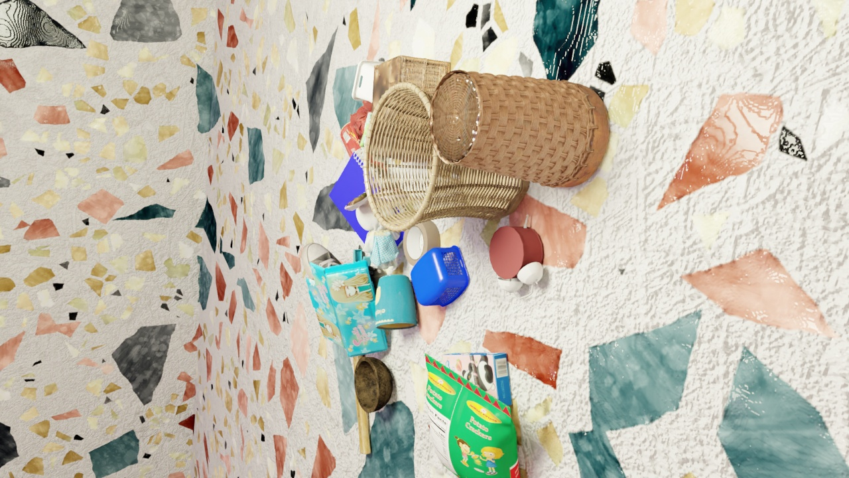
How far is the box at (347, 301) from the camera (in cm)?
131.5
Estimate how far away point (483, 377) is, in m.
1.042
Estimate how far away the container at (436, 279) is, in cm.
113.7
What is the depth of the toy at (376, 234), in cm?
125.3
